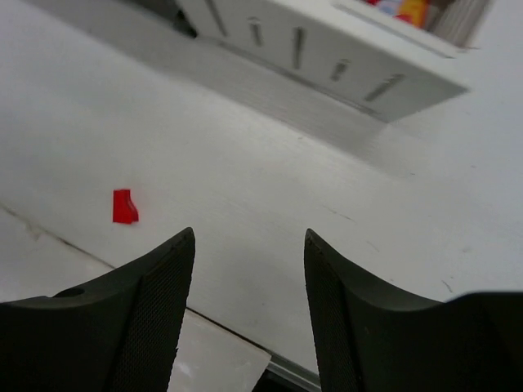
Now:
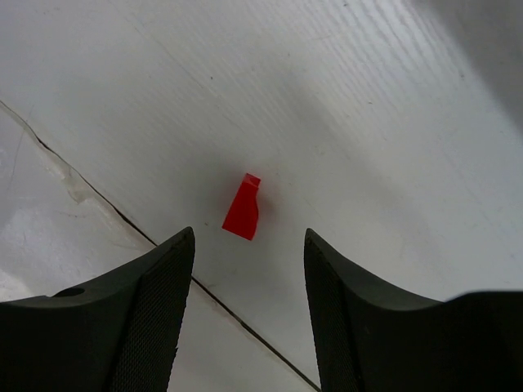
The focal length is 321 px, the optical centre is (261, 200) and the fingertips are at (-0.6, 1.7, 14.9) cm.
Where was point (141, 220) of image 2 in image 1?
[75, 240]
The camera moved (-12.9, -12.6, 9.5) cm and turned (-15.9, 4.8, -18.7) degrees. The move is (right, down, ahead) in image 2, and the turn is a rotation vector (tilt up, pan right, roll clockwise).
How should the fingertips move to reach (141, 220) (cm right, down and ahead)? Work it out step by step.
Match in image 1: (75, 240)
Lens distortion: small
Without the rotation = (75, 240) rotated by (15.9, -4.8, 18.7) degrees = (43, 79)
Parallax in y = 79 - 220 = -141 px
Pixels from centre = 79 - 200 = -121 px
Depth = (focal length * move down - pixels from centre * move ahead) / parallax = (321 * (-12.6) - (-121) * 9.5) / (-141) = (-4044.6 - (-1149.5)) / (-141) = -2895.1 / (-141) = 20.5 cm
Right of the camera = (x - centre x) * depth / focal length = (141 - 261) * 20.5 / 321 = -7.7 cm
Down from the camera = (y - centre y) * depth / focal length = (220 - 200) * 20.5 / 321 = 1.3 cm
Offset = (right, down, depth) - fingertips = (-7.7, 1.3, 20.5) - (-0.6, 1.7, 14.9) = (-7.1, -0.4, 5.6) cm
Is that point where the fingertips would close? no
